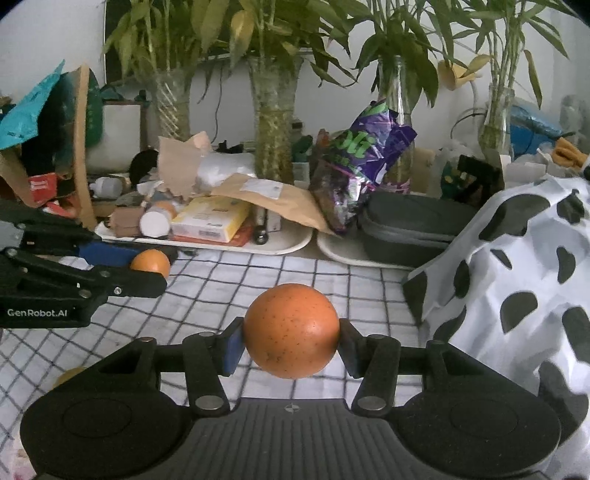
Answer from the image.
Q1. to bring the larger speckled orange at (291,329) to the cow-print cloth at (516,280), closer to camera or farther from camera?
A1. Farther.

Q2. relative to the cow-print cloth at (516,280), is the larger speckled orange at (291,329) left or right in the picture?
A2. Left.

Q3. Does the larger speckled orange at (291,329) span less than 0.7 inches in width? True or false?
A3. False.

